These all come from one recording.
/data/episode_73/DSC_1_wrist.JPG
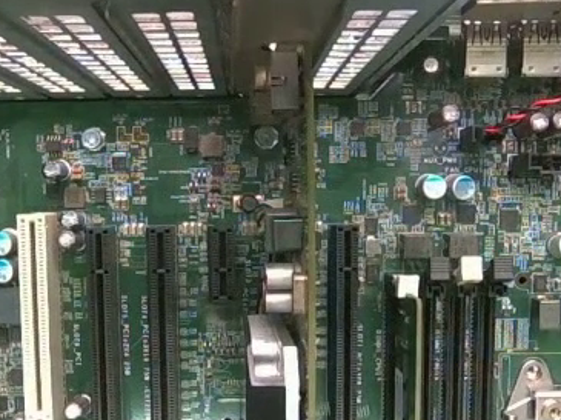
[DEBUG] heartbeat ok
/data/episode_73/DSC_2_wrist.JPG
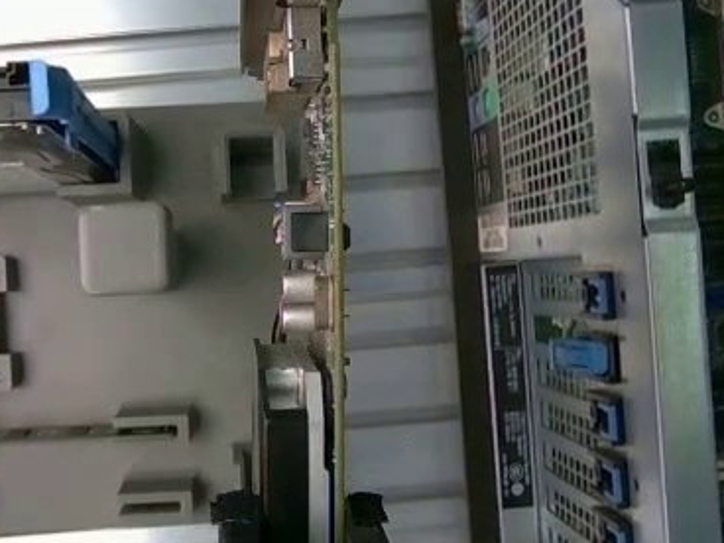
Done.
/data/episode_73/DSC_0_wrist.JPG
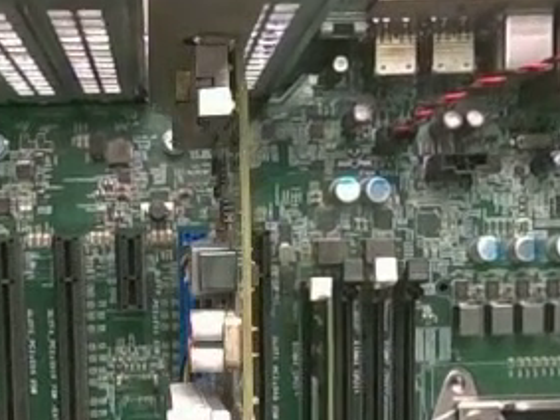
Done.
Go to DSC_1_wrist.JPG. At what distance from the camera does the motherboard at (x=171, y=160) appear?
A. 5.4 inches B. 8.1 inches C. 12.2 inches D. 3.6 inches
B. 8.1 inches
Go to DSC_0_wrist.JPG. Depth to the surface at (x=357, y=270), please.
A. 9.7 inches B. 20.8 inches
A. 9.7 inches
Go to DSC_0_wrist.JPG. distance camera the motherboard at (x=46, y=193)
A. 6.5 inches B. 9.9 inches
B. 9.9 inches
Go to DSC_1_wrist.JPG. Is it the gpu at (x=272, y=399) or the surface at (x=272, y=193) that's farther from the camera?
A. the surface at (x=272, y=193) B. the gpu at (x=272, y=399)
A. the surface at (x=272, y=193)
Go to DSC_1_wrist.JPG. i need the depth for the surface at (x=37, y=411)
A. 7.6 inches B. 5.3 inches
A. 7.6 inches
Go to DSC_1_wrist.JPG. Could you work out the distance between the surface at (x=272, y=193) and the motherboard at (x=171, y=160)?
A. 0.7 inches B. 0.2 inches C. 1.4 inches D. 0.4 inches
C. 1.4 inches
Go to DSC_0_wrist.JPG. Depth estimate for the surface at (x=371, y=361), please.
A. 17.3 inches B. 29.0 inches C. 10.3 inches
C. 10.3 inches
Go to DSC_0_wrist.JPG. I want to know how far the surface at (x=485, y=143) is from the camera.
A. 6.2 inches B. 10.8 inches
B. 10.8 inches
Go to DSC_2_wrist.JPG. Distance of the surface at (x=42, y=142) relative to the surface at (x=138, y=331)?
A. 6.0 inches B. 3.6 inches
A. 6.0 inches
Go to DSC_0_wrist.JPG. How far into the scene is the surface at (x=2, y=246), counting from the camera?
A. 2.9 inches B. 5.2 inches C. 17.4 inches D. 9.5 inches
D. 9.5 inches
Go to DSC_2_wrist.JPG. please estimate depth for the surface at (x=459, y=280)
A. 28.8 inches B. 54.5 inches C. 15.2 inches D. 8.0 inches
C. 15.2 inches
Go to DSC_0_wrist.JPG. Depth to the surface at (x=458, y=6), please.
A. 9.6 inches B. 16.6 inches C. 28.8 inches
A. 9.6 inches
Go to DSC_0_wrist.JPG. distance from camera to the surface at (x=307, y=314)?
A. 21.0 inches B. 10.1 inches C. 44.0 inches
B. 10.1 inches
